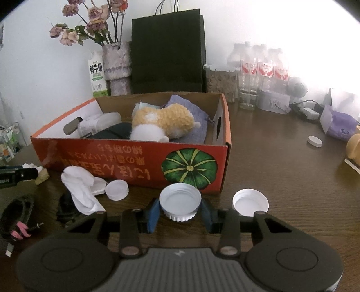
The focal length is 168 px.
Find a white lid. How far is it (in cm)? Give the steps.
Pixel: (180, 201)
Edge pixels: (160, 193), (197, 209)
Size in the image = sqrt((197 - 160)^2 + (209 - 193)^2) = 40 px
Actual size ≈ 3.6 cm
Depth = focal length * actual size / size in the image = 168 * 3.6 / 40 = 15.1 cm
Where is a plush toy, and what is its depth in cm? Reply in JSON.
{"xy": [166, 121], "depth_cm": 25.2}
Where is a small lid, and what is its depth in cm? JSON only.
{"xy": [315, 141], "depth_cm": 29.2}
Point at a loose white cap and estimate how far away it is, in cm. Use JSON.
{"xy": [250, 202], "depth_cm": 17.0}
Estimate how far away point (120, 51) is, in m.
0.489
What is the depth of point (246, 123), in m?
0.379
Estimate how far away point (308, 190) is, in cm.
19.1
